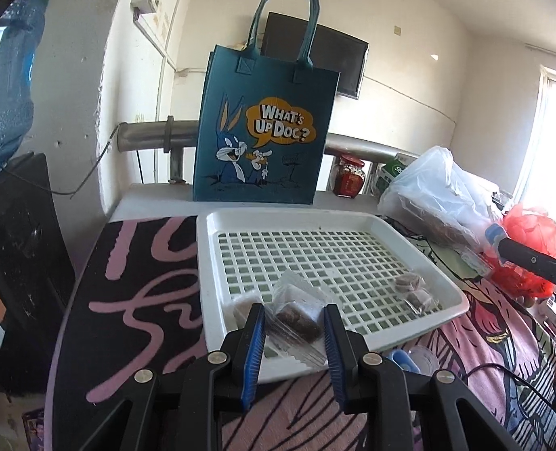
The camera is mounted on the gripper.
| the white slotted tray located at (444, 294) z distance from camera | 27.7cm |
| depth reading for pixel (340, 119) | 168.7cm |
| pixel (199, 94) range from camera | 132.6cm |
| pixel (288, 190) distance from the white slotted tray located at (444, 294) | 35.8cm |
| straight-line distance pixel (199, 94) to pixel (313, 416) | 160.7cm |
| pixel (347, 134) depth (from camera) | 176.3cm |
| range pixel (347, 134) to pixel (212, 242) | 172.8cm |
